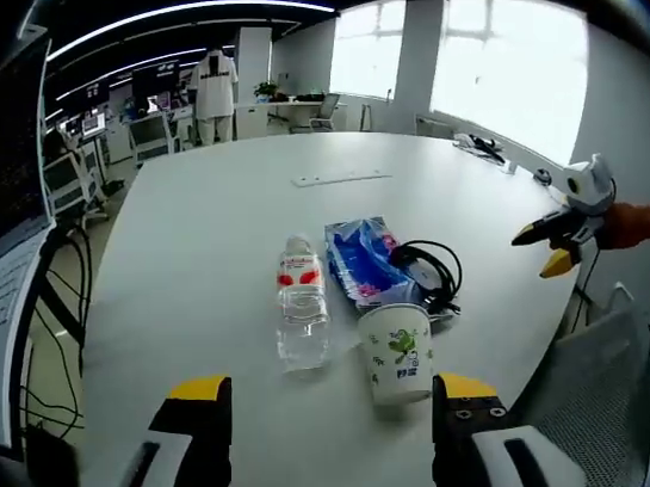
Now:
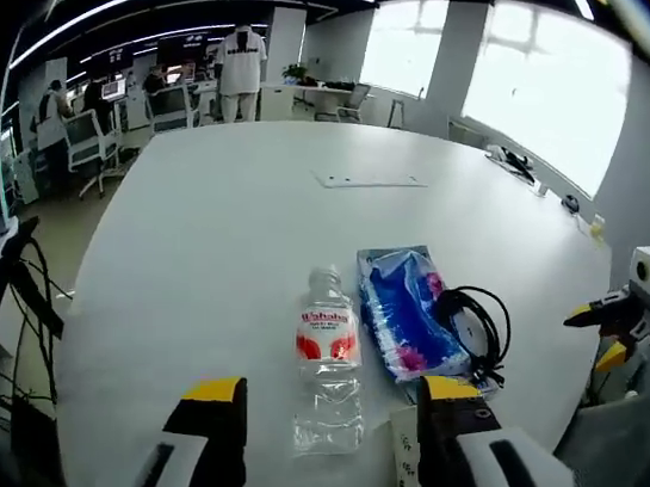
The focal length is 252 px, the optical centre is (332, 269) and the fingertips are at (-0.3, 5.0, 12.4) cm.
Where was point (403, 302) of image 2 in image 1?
[361, 255]
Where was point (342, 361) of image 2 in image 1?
[313, 293]
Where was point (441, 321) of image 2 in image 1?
[397, 269]
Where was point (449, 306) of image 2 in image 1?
[403, 258]
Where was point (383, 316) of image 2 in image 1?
[346, 267]
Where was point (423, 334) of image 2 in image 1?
[378, 274]
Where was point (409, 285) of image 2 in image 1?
[364, 242]
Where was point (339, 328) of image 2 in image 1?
[307, 267]
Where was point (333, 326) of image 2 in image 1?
[302, 265]
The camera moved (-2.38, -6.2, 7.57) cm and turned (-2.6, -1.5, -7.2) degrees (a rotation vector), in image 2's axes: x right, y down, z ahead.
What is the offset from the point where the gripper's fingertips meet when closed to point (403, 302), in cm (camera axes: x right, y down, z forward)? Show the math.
Same point in image 1: (361, 255)
Lens distortion: small
Without the rotation = (361, 255) rotated by (2.6, 1.5, 7.2) degrees = (370, 248)
Parallax in y = 248 - 302 = -54 px
Pixels from centre = 248 - 269 = -21 px
Depth = (focal length × move down - pixels from centre × move ahead) / parallax = (252 × (-6.2) - (-21) × 7.57) / (-54) = (-1562.4 - (-158.97)) / (-54) = -1403.43 / (-54) = 26.0 cm
Right of the camera ≈ 7.6 cm
Down from the camera ≈ 3.6 cm
From the fingertips = (right, down, depth) - fingertips = (7.6, 3.6, 26.0) - (-0.3, 5.0, 12.4) = (7.9, -1.4, 13.6) cm
Is that point where the fingertips would close? no
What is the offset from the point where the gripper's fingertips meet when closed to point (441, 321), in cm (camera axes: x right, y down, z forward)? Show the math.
Same point in image 1: (397, 269)
Lens distortion: too large to triangulate
Depth by eye ≈ 24.7 cm
Right of the camera ≈ 11.7 cm
Down from the camera ≈ 5.6 cm
From the fingertips = (right, down, depth) - fingertips = (11.7, 5.6, 24.7) - (-0.3, 5.0, 12.4) = (12.0, 0.6, 12.3) cm
Is that point where the fingertips would close? no
